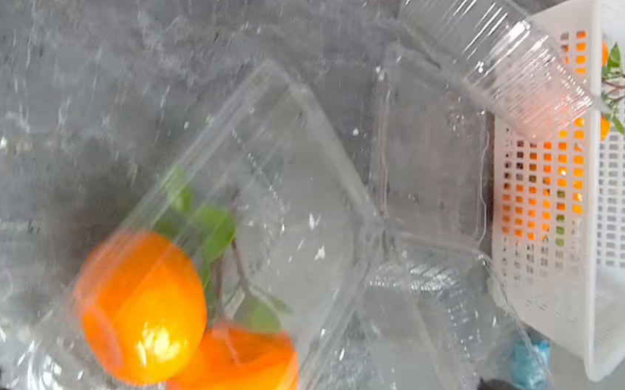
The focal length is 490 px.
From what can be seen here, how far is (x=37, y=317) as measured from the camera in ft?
0.72

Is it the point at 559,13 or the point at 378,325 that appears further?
the point at 559,13

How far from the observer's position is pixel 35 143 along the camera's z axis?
0.684 feet

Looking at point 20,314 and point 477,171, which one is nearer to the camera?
point 20,314

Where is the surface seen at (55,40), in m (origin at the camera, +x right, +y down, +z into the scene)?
(-0.119, -0.067, 0.209)

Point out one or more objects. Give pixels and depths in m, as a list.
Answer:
- oranges [139,304]: 0.198 m

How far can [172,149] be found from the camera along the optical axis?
0.26 meters

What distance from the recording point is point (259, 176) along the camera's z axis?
31.3 centimetres

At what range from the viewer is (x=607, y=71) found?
0.64 meters

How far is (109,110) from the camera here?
0.23 m

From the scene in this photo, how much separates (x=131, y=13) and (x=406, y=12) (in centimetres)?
25.4

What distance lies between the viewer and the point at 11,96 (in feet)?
0.65

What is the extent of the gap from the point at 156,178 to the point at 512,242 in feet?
1.33

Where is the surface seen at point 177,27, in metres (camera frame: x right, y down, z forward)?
(-0.075, -0.087, 0.256)

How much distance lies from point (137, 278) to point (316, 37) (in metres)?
0.21

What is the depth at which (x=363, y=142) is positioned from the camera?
389 mm

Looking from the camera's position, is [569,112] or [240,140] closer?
[240,140]

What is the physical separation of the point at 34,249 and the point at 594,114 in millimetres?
447
